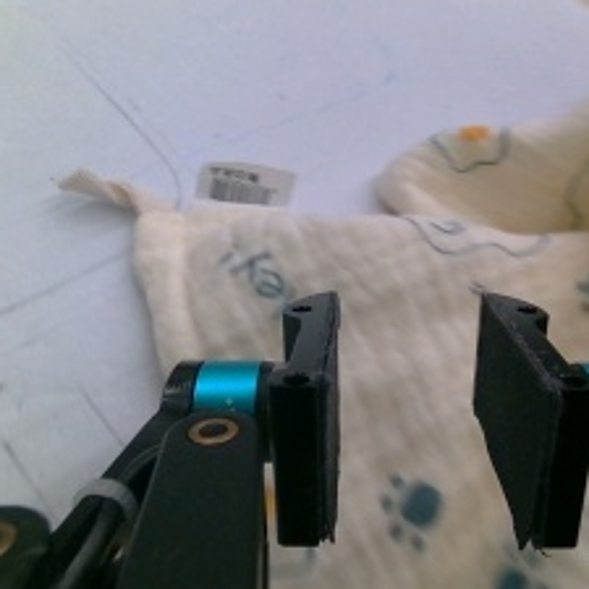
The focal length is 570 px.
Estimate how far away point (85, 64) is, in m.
0.204
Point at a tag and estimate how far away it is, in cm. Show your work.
Position in the image: (247, 184)
Endpoints: (200, 180), (291, 187)
Apparent size = √((291 - 200)² + (187 - 180)²) = 91 px
Real size ≈ 3.1 cm
Distance = focal length · real size / apparent size = 570 · 3.1 / 91 = 19.4 cm
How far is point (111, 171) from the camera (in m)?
0.179
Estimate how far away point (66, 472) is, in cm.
12.7
